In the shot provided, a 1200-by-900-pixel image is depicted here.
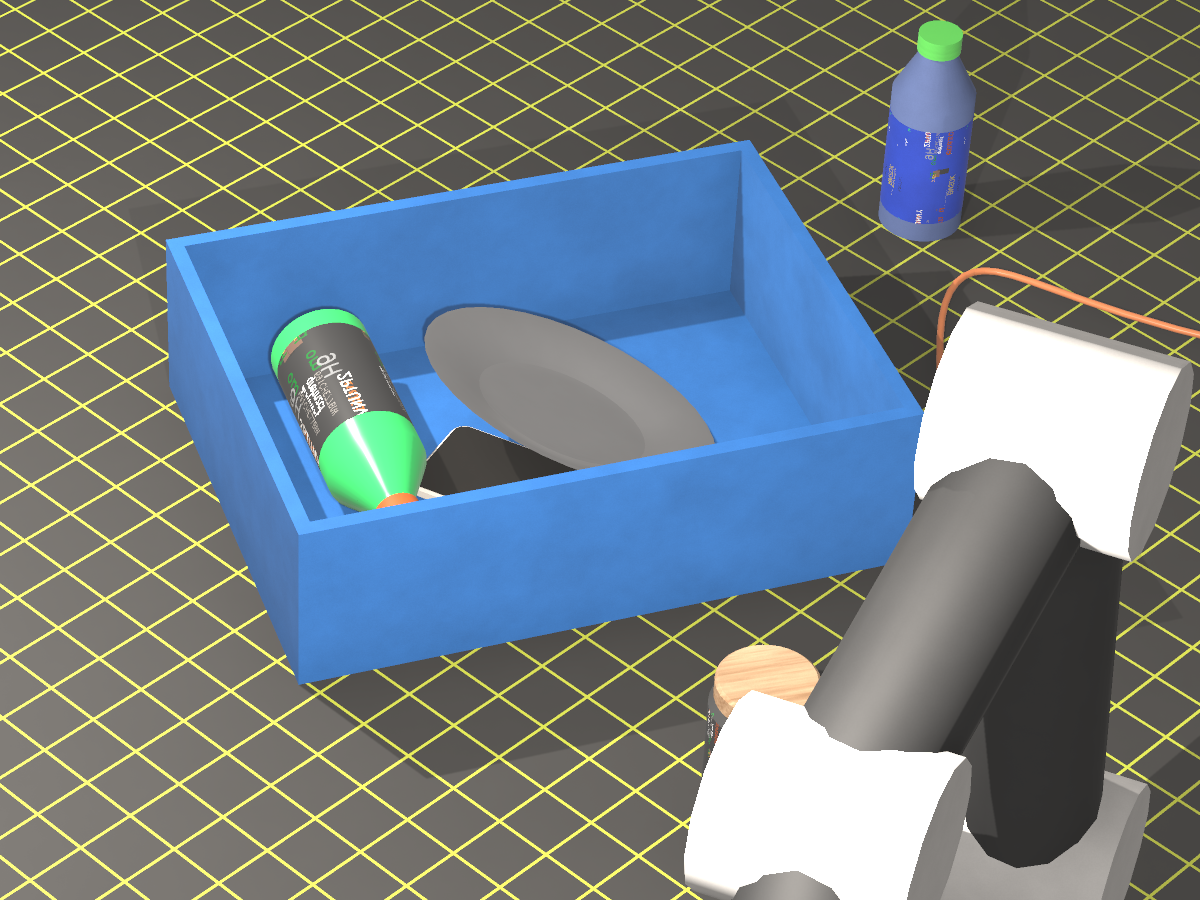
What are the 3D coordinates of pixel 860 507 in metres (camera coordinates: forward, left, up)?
(2.636, -0.162, -0.036)

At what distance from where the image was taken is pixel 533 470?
271.5 cm

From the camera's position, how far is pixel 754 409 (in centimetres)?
278.6

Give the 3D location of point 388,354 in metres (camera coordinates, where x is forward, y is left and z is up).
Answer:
(2.813, 0.140, 0.063)

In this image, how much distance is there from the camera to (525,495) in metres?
2.533

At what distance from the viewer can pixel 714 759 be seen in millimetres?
1957

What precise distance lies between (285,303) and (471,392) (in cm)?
15.5

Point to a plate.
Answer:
(559, 388)

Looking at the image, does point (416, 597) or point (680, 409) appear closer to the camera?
point (416, 597)

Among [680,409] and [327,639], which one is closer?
[327,639]

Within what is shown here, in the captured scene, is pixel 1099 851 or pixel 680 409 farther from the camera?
pixel 680 409

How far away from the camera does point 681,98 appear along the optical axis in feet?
10.043

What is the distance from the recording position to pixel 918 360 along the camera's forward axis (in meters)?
2.839

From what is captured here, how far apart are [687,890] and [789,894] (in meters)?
0.509

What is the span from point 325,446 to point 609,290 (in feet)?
0.909

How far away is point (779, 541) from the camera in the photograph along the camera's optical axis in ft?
8.631

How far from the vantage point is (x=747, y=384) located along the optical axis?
2806mm

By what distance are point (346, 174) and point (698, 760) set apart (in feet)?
2.054
